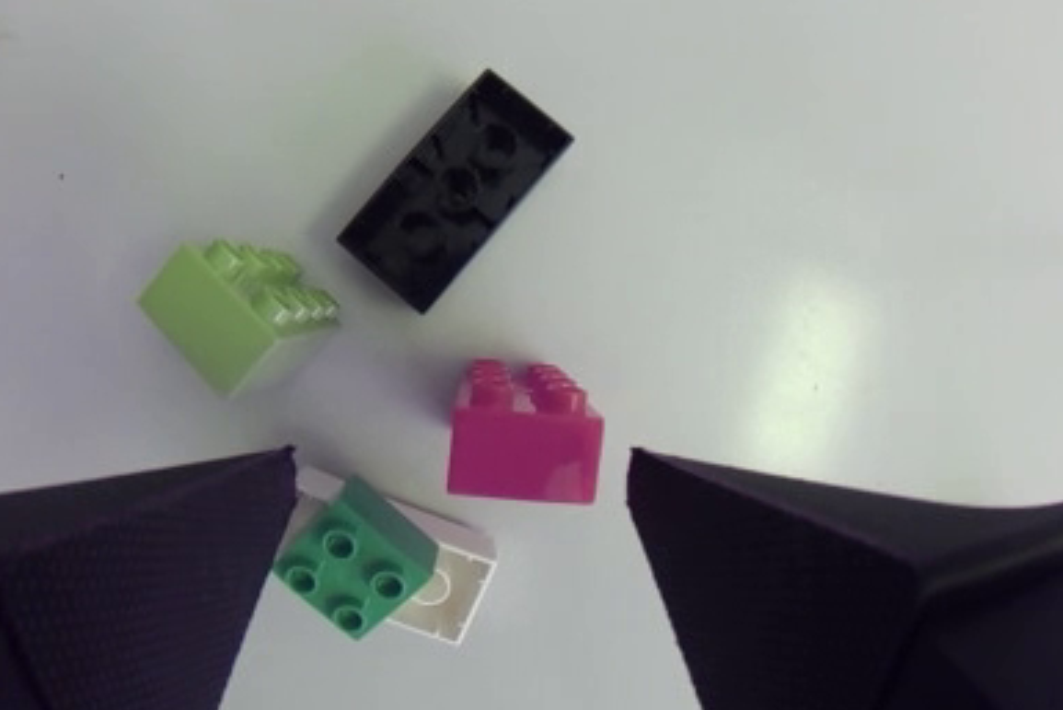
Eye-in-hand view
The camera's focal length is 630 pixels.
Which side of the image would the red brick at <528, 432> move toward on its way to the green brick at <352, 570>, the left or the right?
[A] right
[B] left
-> [B] left
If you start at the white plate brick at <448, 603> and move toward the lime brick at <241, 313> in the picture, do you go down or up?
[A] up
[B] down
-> [A] up
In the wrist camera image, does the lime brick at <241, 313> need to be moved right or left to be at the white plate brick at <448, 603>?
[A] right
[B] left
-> [A] right
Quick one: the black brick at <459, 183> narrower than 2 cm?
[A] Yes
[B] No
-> [B] No
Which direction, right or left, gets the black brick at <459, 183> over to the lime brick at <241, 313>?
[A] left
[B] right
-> [A] left
